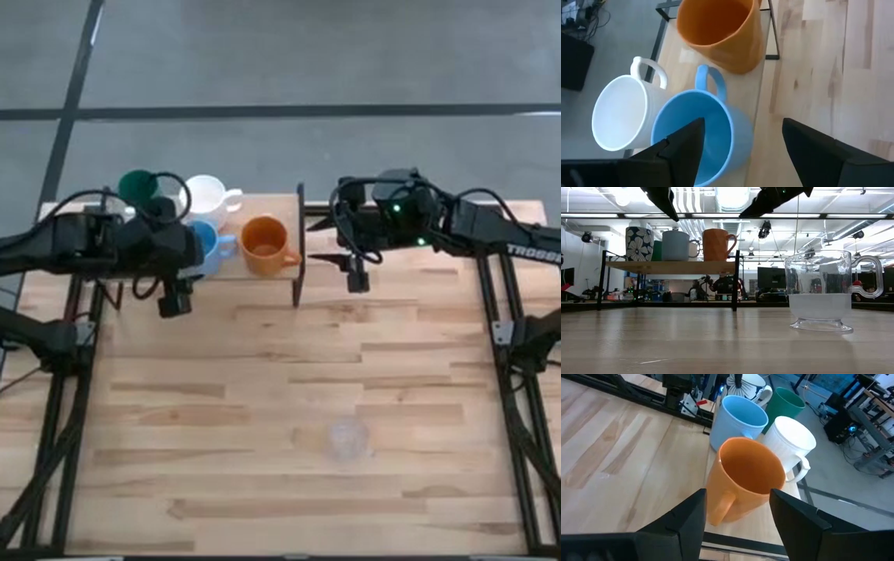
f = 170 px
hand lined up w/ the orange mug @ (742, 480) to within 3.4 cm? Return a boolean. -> False
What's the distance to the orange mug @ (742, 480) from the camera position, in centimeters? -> About 25.2 cm.
